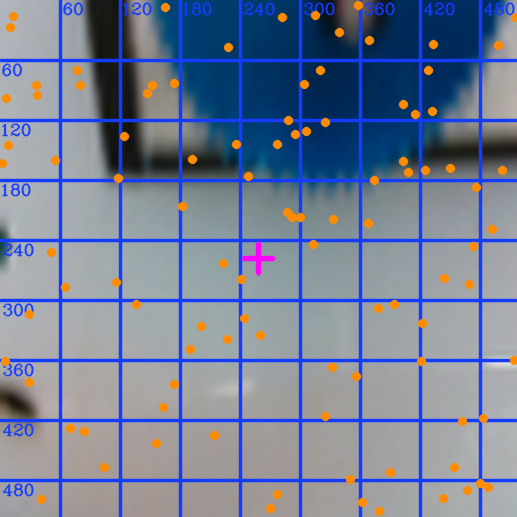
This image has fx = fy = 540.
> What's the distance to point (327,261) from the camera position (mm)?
That's 246 millimetres.
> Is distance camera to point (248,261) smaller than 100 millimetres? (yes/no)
no
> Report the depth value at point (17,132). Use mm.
It's about 225 millimetres away.
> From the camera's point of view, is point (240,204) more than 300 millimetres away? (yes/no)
no
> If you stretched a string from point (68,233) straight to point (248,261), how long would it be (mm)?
~84 millimetres
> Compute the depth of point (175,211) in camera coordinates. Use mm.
Point (175,211) sits about 238 millimetres away.
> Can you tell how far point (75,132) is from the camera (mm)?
Point (75,132) sits about 225 millimetres away.
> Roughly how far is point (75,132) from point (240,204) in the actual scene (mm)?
Straight line: 79 millimetres.
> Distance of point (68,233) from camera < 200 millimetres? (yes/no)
no
